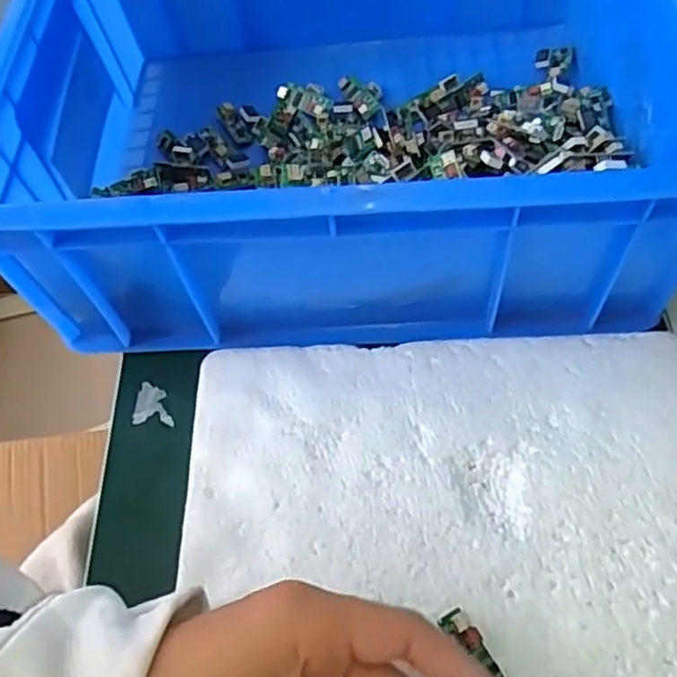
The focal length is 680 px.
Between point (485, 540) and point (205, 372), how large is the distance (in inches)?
6.41

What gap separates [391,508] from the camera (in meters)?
0.319

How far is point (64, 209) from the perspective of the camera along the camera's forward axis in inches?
10.47

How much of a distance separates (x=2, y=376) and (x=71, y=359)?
11.2cm

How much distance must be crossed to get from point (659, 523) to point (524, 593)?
0.224 feet

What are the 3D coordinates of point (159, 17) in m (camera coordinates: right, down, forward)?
(-0.126, -0.225, 0.454)

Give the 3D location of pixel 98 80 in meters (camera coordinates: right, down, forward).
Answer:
(-0.155, -0.166, 0.420)

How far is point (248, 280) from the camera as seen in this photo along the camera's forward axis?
0.322 metres

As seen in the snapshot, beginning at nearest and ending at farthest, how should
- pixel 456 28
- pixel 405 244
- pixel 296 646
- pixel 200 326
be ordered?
1. pixel 296 646
2. pixel 405 244
3. pixel 200 326
4. pixel 456 28

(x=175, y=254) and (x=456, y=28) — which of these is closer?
(x=175, y=254)

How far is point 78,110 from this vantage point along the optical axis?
0.411m

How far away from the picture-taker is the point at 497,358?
0.350m

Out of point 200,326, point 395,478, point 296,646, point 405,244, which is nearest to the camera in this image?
point 296,646

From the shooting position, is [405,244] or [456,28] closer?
[405,244]

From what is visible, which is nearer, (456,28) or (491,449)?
(491,449)

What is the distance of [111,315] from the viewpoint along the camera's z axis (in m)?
0.354

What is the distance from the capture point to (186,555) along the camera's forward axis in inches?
12.66

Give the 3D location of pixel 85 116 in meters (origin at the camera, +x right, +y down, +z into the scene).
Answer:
(-0.163, -0.143, 0.420)

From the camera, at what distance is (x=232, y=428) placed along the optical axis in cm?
34.6

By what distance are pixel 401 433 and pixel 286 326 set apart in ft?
0.282

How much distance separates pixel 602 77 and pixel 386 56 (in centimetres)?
14.9

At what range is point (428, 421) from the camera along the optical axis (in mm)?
338

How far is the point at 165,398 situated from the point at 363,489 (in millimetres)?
120
